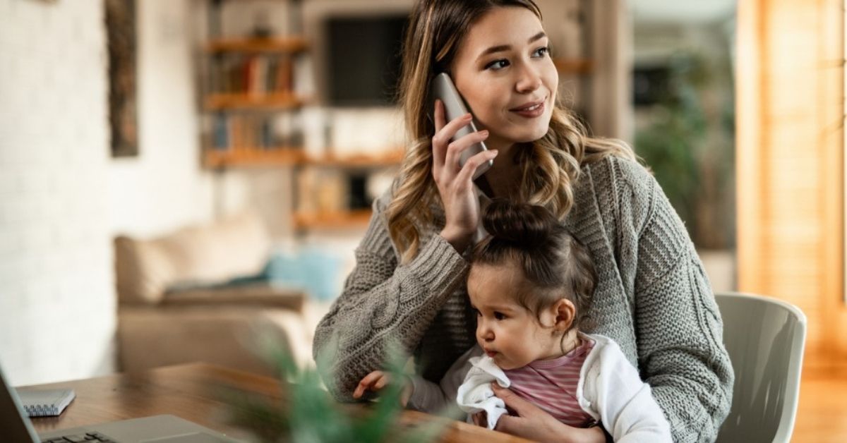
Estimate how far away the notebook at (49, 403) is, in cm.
130.4
